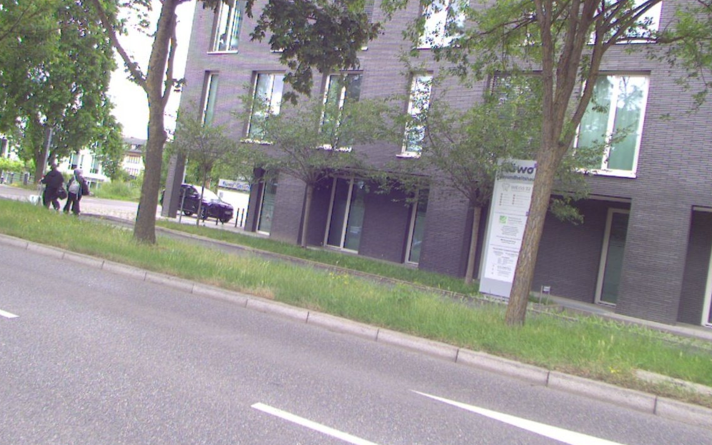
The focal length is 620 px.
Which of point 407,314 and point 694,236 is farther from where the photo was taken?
point 694,236

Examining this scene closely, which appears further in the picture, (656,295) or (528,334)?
(656,295)

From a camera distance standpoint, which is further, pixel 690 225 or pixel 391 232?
pixel 391 232

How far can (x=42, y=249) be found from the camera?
415 inches

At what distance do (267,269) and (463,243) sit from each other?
8.74 m

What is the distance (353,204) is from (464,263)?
277 inches

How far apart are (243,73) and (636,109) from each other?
14280 mm

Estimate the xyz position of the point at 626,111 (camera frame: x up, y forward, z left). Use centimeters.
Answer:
(289, 1693, -726)

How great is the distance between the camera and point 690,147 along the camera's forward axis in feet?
51.6

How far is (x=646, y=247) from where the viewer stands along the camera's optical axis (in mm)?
16087

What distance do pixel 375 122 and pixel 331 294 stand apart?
922cm

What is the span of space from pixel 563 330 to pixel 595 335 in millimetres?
425

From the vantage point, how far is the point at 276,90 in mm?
27062

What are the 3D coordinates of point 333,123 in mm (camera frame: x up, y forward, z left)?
(2655, 17088, 649)

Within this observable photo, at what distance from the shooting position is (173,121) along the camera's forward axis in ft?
69.6

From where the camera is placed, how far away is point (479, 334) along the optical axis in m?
7.56

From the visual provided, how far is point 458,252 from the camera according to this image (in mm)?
18750

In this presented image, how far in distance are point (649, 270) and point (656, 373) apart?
937cm

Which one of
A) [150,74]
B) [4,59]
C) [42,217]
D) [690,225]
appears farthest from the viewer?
[4,59]

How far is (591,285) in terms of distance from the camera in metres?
18.1

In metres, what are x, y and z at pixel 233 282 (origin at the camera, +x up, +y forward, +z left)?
(-0.85, 9.00, 1.81)

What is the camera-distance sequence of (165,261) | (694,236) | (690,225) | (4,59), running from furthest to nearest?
1. (4,59)
2. (694,236)
3. (690,225)
4. (165,261)

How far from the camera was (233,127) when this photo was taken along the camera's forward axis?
24.2 meters
